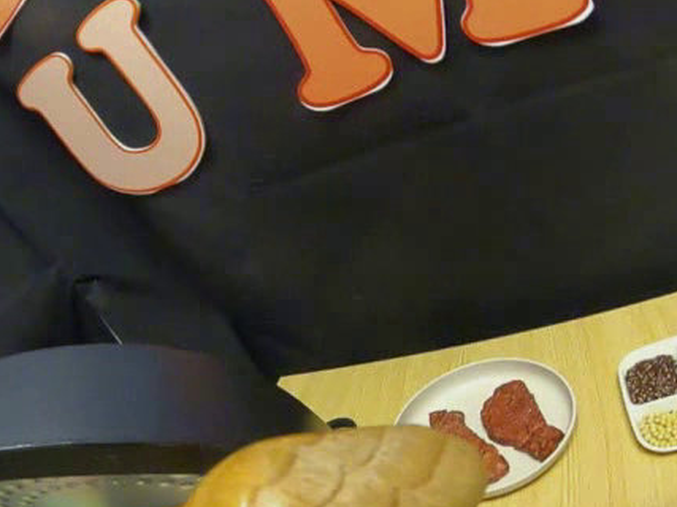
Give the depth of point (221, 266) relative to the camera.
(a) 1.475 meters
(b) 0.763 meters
b
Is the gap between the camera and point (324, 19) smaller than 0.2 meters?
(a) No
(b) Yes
a
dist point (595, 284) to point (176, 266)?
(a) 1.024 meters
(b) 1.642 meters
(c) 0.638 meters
c
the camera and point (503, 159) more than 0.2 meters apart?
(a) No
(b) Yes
b
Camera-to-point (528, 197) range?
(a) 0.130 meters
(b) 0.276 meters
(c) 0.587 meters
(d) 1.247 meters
c
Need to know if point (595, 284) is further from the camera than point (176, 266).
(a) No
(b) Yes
a
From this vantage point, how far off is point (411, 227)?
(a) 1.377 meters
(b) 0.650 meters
b
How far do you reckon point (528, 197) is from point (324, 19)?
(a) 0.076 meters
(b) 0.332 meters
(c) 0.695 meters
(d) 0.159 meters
b
